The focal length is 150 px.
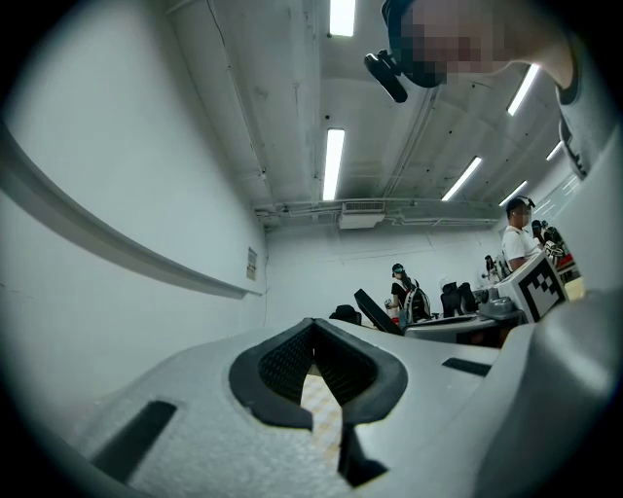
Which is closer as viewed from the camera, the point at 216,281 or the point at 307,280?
the point at 216,281

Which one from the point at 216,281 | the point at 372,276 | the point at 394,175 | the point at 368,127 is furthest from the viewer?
the point at 372,276

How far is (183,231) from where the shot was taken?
1022mm

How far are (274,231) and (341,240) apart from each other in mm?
1632

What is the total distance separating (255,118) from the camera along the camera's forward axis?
146.4cm

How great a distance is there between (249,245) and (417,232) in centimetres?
414.4

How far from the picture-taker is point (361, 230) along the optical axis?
3.536 meters

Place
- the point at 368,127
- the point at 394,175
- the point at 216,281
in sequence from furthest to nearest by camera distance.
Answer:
the point at 394,175
the point at 368,127
the point at 216,281

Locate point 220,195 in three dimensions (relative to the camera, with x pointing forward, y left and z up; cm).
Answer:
(161.0, 113.1, 63.1)

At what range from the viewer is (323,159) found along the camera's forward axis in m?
2.202

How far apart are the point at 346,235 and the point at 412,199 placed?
167.6 centimetres

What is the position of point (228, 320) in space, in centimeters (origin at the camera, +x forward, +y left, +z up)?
(173.8, 114.0, -102.0)

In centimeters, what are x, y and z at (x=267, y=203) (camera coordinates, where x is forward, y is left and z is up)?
(265.7, 83.4, 81.0)

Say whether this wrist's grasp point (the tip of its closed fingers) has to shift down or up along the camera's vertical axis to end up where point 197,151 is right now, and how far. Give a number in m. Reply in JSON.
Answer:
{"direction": "up", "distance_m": 1.022}

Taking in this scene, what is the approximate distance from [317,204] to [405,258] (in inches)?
98.66

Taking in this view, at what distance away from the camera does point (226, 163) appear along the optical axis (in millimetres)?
1709

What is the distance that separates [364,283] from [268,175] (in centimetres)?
289.1

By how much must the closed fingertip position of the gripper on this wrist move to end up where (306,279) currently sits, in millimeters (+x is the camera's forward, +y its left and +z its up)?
(2985, 119, -659)

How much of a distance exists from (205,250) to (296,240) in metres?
2.234

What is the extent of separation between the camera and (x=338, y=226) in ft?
11.680

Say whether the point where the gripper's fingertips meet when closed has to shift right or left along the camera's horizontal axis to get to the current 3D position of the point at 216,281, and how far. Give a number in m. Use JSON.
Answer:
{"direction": "left", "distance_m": 1.138}

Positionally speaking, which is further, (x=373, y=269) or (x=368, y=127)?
(x=373, y=269)

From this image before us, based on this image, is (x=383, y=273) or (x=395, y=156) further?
(x=383, y=273)

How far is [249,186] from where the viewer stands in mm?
2292

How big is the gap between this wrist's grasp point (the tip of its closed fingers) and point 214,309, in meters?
1.964

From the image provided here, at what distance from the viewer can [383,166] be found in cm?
249.1

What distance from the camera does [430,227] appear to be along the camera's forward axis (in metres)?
3.606
